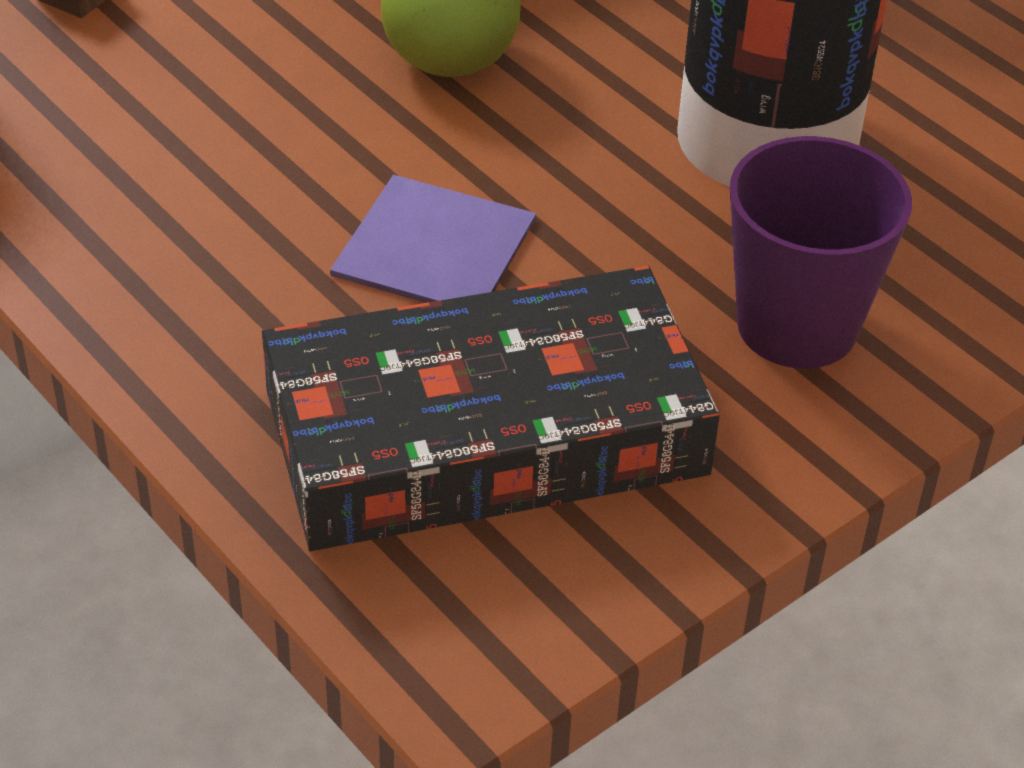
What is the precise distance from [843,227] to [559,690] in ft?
0.84

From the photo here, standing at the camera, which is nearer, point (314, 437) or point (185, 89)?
point (314, 437)

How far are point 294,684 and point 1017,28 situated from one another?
1.05m

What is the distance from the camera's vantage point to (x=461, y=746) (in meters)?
0.74

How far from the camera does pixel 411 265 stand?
2.987ft

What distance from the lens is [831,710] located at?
1.87 meters

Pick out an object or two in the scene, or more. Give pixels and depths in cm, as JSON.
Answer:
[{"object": "tile", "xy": [432, 243], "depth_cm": 92.1}, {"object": "box", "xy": [485, 406], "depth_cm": 80.4}]

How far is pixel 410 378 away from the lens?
814 mm

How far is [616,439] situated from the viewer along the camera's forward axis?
79.9 cm

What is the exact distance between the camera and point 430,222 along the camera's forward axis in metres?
0.93

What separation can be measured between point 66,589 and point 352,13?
103.3cm

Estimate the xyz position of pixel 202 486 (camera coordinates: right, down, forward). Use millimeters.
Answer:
(-125, 41, 820)

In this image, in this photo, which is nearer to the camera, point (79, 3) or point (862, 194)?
point (862, 194)

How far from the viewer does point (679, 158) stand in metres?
0.97

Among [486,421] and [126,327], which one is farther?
[126,327]

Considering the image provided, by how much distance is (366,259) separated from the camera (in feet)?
2.99

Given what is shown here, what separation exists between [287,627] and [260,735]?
1.09 m

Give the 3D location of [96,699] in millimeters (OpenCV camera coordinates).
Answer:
(-380, 288, 1856)
